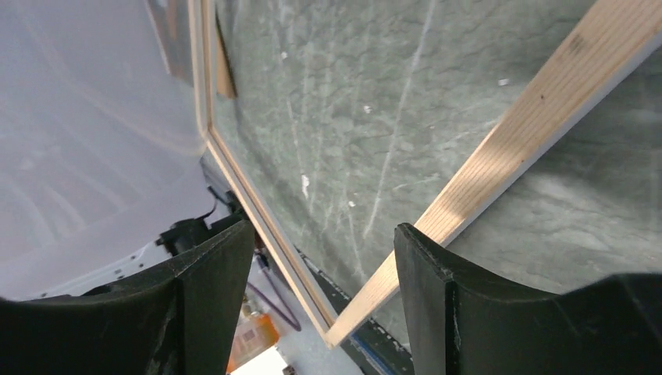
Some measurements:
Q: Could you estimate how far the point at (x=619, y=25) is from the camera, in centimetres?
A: About 9.9 centimetres.
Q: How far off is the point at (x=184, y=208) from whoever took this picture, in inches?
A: Maybe 32.6 inches.
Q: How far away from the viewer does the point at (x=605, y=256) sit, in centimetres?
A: That's 13.8 centimetres.
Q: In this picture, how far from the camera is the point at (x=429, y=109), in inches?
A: Its depth is about 7.3 inches.
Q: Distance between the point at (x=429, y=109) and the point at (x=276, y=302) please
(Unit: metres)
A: Just about 0.610 metres.
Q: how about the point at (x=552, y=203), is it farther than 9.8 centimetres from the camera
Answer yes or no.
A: yes
